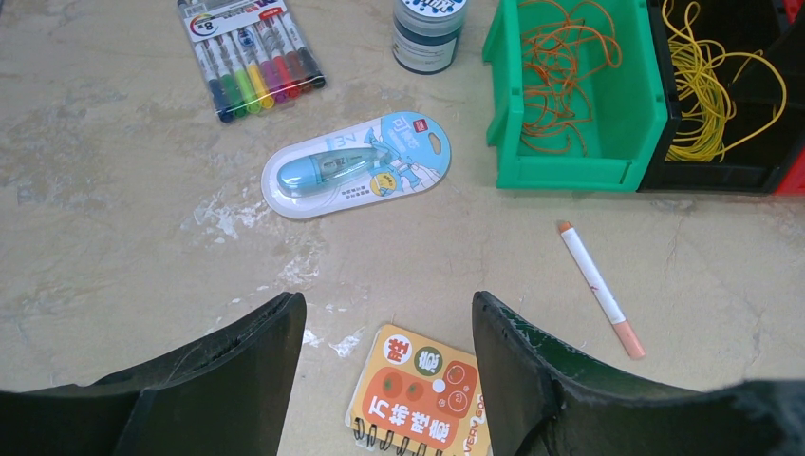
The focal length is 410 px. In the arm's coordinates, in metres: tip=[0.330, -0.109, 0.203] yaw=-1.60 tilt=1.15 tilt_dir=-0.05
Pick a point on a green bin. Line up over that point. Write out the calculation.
Green bin: at (560, 172)
Spot straight below the gripper: (384, 336)
Error right in the picture: about 0.138 m
Error up in the picture: about 0.127 m
Picture right, in the arm's axes = (cos(yaw), sin(yaw)) = (cos(-1.60), sin(-1.60)) = (-0.029, -1.000)
Picture up, in the arm's axes = (-sin(yaw), cos(yaw)) = (1.000, -0.029)
Move = error right * picture right + error up * picture up = 0.138 * (-0.029, -1.000) + 0.127 * (1.000, -0.029) = (0.123, -0.142) m
Goal = tip + move = (0.330, -0.109) + (0.123, -0.142) = (0.453, -0.251) m
Distance to move = sqrt(0.123^2 + (-0.142)^2) = 0.188 m
Lined up to begin with (within 0.02 m)? 0.188 >= 0.02, so no
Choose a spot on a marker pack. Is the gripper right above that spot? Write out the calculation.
Marker pack: at (252, 51)
Spot straight below the gripper: (384, 336)
Error right in the picture: about -0.129 m
Error up in the picture: about 0.252 m
Picture right, in the arm's axes = (cos(yaw), sin(yaw)) = (cos(-1.60), sin(-1.60)) = (-0.029, -1.000)
Picture up, in the arm's axes = (-sin(yaw), cos(yaw)) = (1.000, -0.029)
Move = error right * picture right + error up * picture up = -0.129 * (-0.029, -1.000) + 0.252 * (1.000, -0.029) = (0.256, 0.122) m
Goal = tip + move = (0.330, -0.109) + (0.256, 0.122) = (0.586, 0.013) m
Distance to move = sqrt(0.256^2 + 0.122^2) = 0.284 m
Lined up (within 0.02 m)? 0.284 >= 0.02, so no
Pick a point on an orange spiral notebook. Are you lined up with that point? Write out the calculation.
Orange spiral notebook: at (423, 389)
Spot straight below the gripper: (384, 336)
Error right in the picture: about 0.031 m
Error up in the picture: about -0.038 m
Picture right, in the arm's axes = (cos(yaw), sin(yaw)) = (cos(-1.60), sin(-1.60)) = (-0.029, -1.000)
Picture up, in the arm's axes = (-sin(yaw), cos(yaw)) = (1.000, -0.029)
Move = error right * picture right + error up * picture up = 0.031 * (-0.029, -1.000) + (-0.038) * (1.000, -0.029) = (-0.039, -0.030) m
Goal = tip + move = (0.330, -0.109) + (-0.039, -0.030) = (0.291, -0.139) m
Distance to move = sqrt((-0.039)^2 + (-0.030)^2) = 0.049 m
Lined up (within 0.02 m)? 0.049 >= 0.02, so no
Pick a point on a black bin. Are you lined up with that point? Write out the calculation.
Black bin: at (702, 176)
Spot straight below the gripper: (384, 336)
Error right in the picture: about 0.261 m
Error up in the picture: about 0.129 m
Picture right, in the arm's axes = (cos(yaw), sin(yaw)) = (cos(-1.60), sin(-1.60)) = (-0.029, -1.000)
Picture up, in the arm's axes = (-sin(yaw), cos(yaw)) = (1.000, -0.029)
Move = error right * picture right + error up * picture up = 0.261 * (-0.029, -1.000) + 0.129 * (1.000, -0.029) = (0.121, -0.265) m
Goal = tip + move = (0.330, -0.109) + (0.121, -0.265) = (0.451, -0.374) m
Distance to move = sqrt(0.121^2 + (-0.265)^2) = 0.291 m
Lined up (within 0.02 m)? 0.291 >= 0.02, so no
